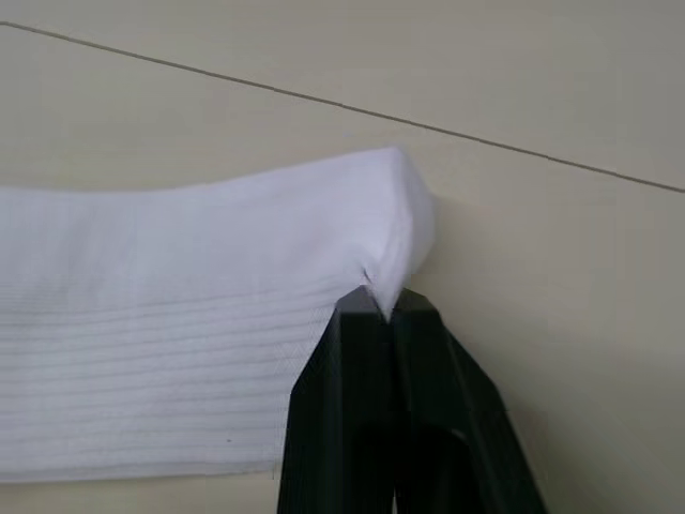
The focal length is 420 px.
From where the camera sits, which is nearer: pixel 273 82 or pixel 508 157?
pixel 508 157

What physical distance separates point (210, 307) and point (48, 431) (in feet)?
0.16

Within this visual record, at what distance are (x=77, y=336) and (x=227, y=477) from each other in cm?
5.5

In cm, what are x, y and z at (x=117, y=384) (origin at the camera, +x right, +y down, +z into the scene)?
(-5.4, 3.1, 10.0)

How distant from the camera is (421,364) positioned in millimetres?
66

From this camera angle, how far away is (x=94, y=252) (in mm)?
121

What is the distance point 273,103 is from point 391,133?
2.17 inches

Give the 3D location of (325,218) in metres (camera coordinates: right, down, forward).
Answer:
(-0.004, -0.010, 0.110)

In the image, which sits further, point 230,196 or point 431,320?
point 230,196

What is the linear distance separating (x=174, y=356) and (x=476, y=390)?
71 mm

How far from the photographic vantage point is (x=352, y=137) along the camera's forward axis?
0.15 metres

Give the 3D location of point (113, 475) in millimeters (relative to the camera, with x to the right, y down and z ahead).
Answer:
(-51, 49, 93)

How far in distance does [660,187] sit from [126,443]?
0.16 meters

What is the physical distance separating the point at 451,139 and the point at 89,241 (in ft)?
0.40

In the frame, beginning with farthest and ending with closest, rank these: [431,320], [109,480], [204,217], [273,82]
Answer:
[273,82]
[204,217]
[109,480]
[431,320]

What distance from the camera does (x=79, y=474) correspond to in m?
0.09

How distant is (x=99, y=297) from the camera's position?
4.45 inches

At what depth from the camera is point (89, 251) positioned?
0.12 meters

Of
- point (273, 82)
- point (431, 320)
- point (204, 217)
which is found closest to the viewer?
point (431, 320)

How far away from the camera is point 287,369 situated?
3.74 inches

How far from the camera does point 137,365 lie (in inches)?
4.00

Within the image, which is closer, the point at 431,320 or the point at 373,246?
the point at 431,320

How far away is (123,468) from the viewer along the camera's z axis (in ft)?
0.30
